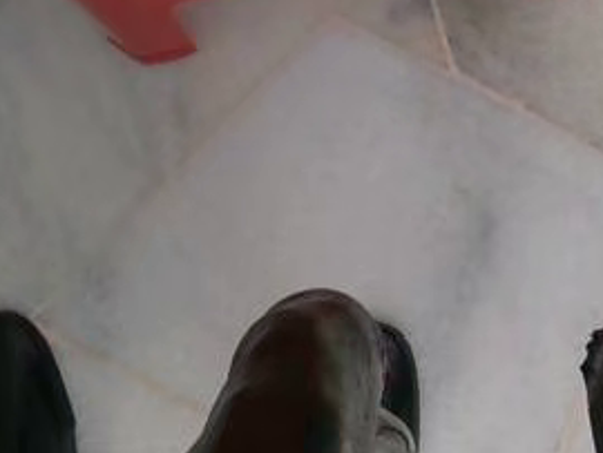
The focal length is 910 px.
The distance between the lens and the point at <546, 27> is 603 millimetres.
The distance from the point at <1, 213> to the point at <175, 389> is 177 millimetres.
Relative to the camera, the point at <56, 157> sits at a depth of 671 millimetres.
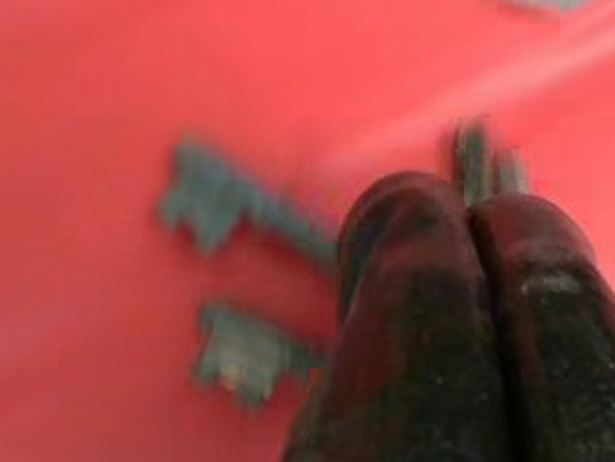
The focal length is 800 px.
The distance between the lens and the point at <529, 396> is 57 millimetres.
The distance from the point at <574, 175> to the point at <36, 292> is 81 millimetres.
Relative to the camera, the point at <447, 261> sits at a depth of 68 millimetres.
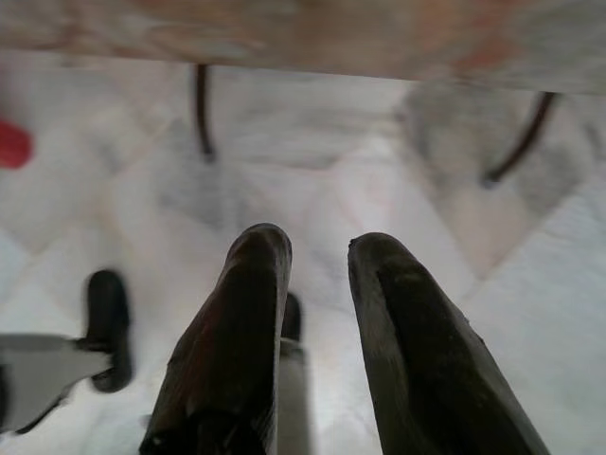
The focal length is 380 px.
The distance between the lens and the point at <211, 236> is 643 millimetres.
The distance from the point at <129, 438> to the point at <422, 45> is 711 millimetres.
Relative to the camera, the point at <492, 364> sits at a depth of 66 millimetres.
